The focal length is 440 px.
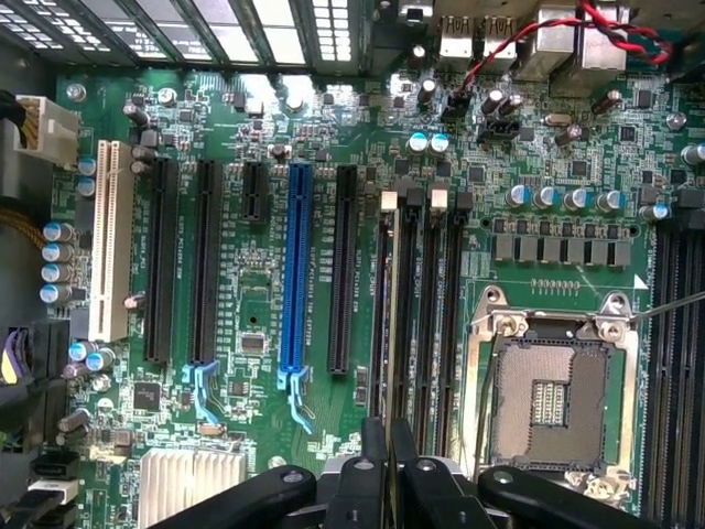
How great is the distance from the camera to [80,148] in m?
0.20

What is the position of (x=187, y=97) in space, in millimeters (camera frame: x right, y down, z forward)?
(-75, -78, 196)

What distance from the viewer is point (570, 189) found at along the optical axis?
19.4 cm

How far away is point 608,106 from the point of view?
186 millimetres

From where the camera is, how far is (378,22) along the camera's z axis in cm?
17.9

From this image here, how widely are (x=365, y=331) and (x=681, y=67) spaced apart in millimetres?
178

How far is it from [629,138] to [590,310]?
0.08 meters

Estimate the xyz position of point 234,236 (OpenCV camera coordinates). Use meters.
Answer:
(-0.053, -0.015, 0.197)

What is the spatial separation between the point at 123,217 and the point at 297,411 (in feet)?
0.37

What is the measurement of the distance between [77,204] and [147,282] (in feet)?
0.16

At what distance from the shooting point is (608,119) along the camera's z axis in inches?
7.61

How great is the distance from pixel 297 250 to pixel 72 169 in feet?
0.36

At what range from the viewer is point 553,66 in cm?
17.8

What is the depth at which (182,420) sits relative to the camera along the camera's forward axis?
0.20 m

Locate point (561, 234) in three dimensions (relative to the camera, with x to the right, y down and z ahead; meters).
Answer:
(0.094, -0.016, 0.194)

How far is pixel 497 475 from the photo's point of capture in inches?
3.83

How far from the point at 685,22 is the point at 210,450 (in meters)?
0.27

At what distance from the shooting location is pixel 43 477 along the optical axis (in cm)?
19.5
